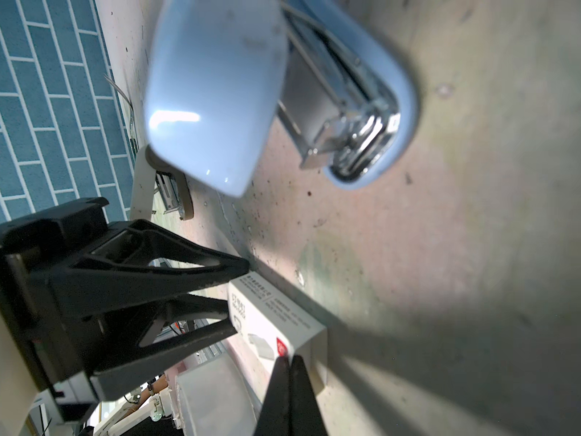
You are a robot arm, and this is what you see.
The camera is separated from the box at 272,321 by 97 mm.
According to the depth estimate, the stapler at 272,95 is 34 mm from the camera.
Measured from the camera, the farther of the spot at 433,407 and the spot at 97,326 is the spot at 97,326.
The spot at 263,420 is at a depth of 63 mm.
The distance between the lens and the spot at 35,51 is 515 mm.
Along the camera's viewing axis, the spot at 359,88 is 57 mm out.
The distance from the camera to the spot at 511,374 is 47 mm.
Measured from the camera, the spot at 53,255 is 107 mm away.
